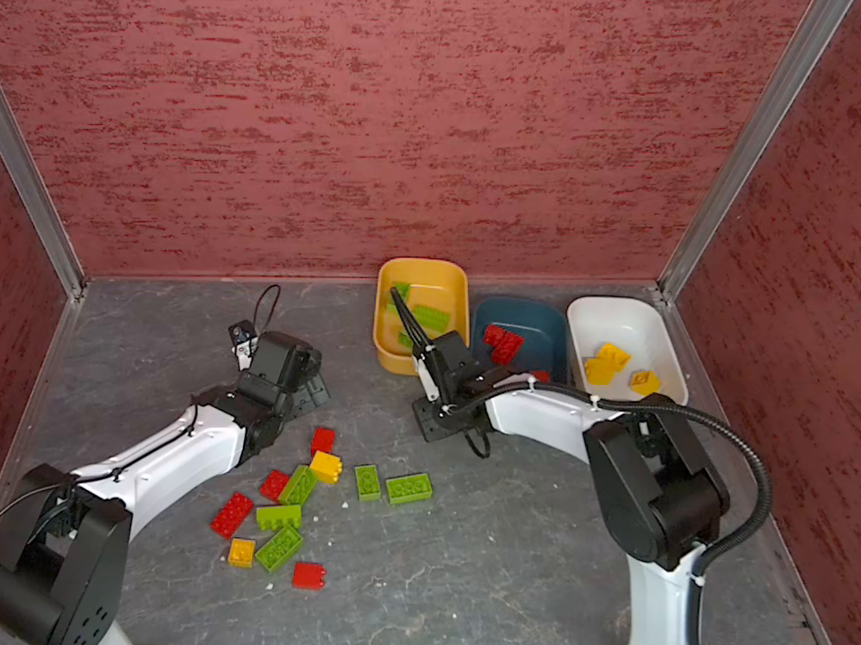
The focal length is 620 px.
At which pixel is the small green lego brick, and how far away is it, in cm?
(368, 480), 94.7 cm
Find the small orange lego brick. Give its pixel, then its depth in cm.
(241, 554), 88.3 cm
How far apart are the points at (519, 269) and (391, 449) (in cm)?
48.7
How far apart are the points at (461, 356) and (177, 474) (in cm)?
41.6
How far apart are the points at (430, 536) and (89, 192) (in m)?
0.83
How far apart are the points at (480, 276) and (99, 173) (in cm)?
74.1
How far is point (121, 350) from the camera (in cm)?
113.0
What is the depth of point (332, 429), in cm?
102.3
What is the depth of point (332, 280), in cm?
127.0
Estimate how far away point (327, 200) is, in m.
1.12
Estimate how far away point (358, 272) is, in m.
1.27
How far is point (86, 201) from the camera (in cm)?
113.1
